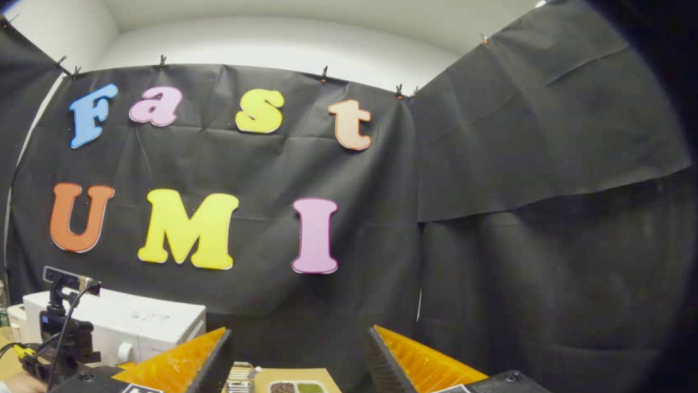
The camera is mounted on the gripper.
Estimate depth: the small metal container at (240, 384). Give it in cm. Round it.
roughly 45 cm
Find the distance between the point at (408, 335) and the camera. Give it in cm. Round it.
roughly 88 cm
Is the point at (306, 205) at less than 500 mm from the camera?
nope
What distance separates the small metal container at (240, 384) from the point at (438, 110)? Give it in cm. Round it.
roughly 125 cm
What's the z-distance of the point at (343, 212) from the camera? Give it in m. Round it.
roughly 0.97 m
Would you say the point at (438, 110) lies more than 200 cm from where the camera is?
nope
